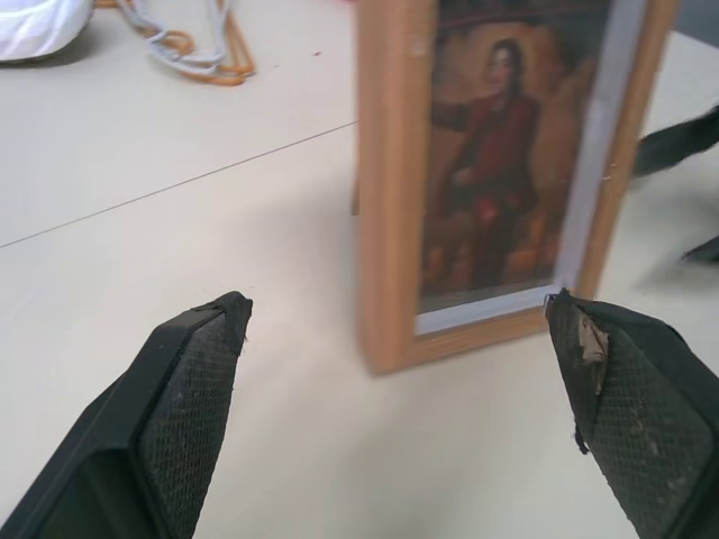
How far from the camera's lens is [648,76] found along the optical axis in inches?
6.40

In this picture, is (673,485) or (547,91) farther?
(547,91)

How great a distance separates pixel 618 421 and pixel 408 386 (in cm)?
12.2

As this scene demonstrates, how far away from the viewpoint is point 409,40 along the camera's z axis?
131 mm

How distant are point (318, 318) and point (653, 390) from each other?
0.154 meters

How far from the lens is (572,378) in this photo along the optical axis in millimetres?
87

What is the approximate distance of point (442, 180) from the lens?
0.160 meters

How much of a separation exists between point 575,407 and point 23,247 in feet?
0.806

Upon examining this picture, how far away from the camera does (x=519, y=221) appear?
0.596 feet

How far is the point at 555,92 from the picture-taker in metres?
0.158

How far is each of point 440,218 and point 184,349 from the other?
118mm

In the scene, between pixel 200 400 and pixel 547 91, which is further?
pixel 547 91

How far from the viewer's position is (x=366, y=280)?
185 millimetres

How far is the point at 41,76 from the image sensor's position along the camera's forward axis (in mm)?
309

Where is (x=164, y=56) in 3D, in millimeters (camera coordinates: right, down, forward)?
(-157, -173, 352)

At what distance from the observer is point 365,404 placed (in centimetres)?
18.2

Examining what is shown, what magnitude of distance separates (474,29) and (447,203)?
0.058m

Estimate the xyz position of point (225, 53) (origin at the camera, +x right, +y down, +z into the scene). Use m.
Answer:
(-0.113, -0.184, 0.370)

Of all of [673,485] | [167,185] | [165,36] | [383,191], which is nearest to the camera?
[673,485]

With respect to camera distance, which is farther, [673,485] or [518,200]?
[518,200]

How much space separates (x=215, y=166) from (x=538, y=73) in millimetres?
194

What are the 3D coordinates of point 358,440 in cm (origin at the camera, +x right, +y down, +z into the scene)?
(0.0, 6.5, 17.0)

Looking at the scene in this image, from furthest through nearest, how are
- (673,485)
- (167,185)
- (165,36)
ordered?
1. (165,36)
2. (167,185)
3. (673,485)
